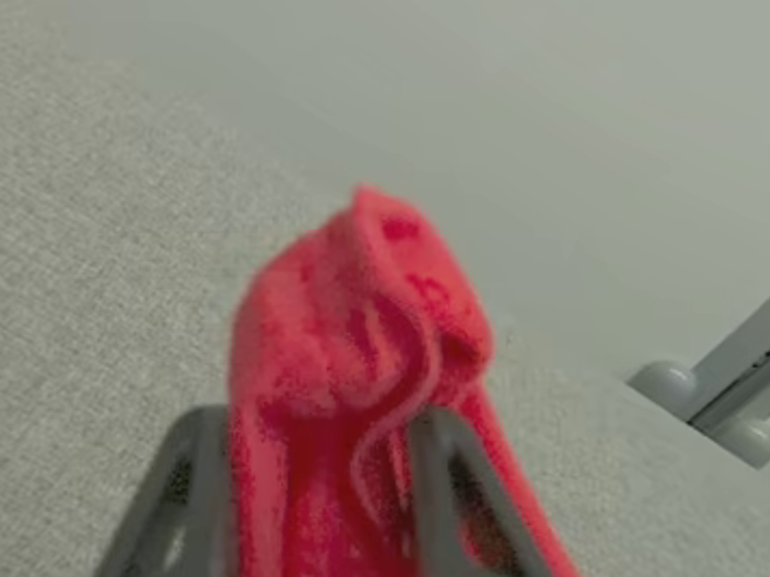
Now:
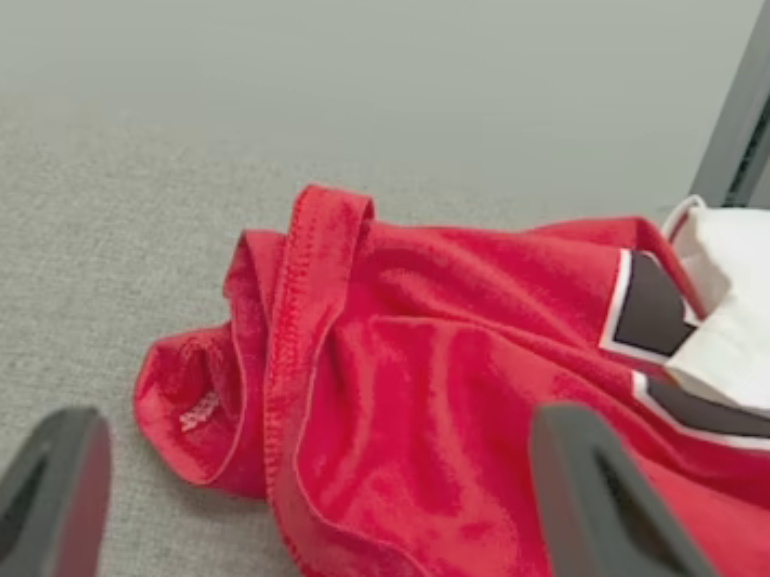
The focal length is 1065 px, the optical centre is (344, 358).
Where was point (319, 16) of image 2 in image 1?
out of view
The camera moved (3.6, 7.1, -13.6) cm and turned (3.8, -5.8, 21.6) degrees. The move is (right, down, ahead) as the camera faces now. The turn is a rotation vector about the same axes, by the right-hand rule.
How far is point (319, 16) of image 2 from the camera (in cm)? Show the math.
Same point in image 1: out of view, so can't triangulate
Depth ≈ 78.3 cm
